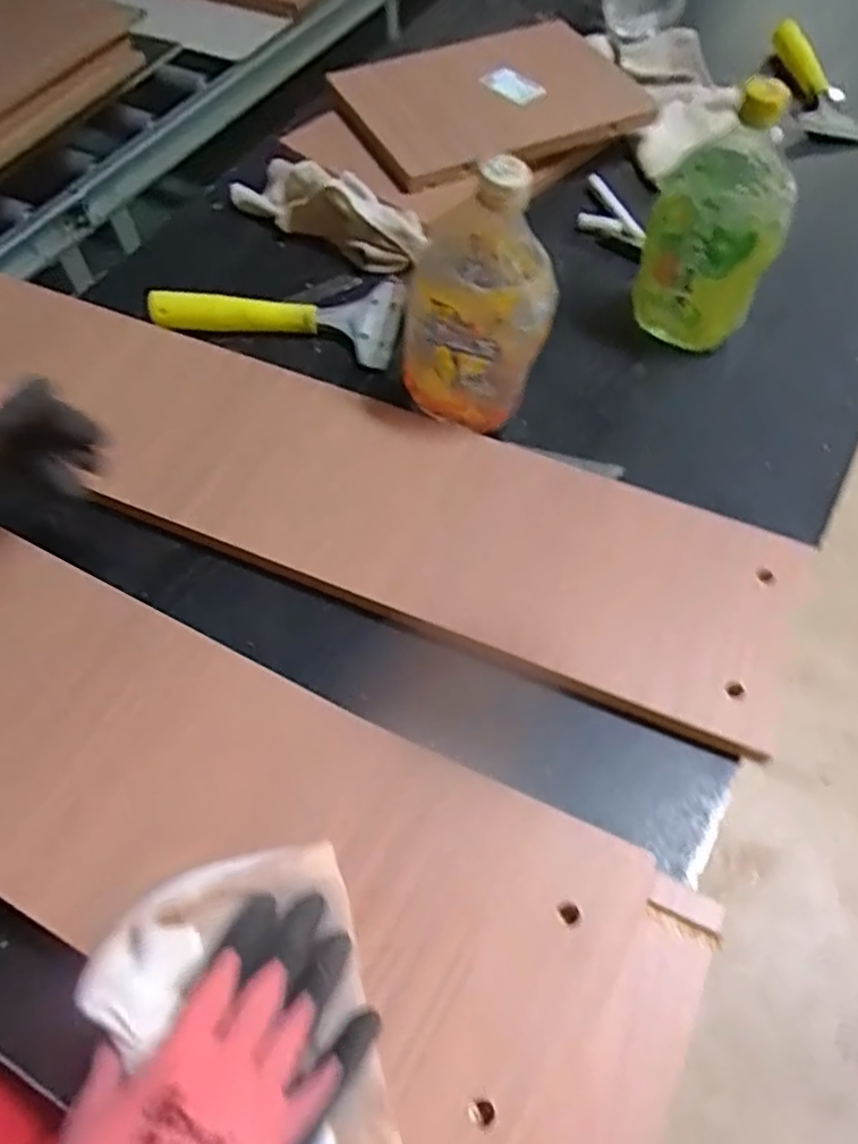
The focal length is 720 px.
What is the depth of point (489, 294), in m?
0.476
